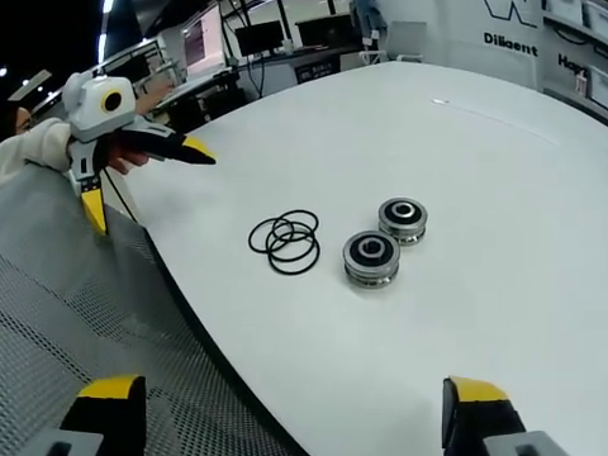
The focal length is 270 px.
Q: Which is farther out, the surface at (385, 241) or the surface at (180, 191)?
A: surface at (180, 191)
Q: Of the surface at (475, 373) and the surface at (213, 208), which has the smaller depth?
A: surface at (475, 373)
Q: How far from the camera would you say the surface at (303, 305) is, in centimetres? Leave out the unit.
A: 18.5
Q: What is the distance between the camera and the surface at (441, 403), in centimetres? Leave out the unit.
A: 11.3
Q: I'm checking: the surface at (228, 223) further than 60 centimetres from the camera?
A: no
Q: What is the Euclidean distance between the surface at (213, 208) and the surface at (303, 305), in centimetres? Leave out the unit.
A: 18.4
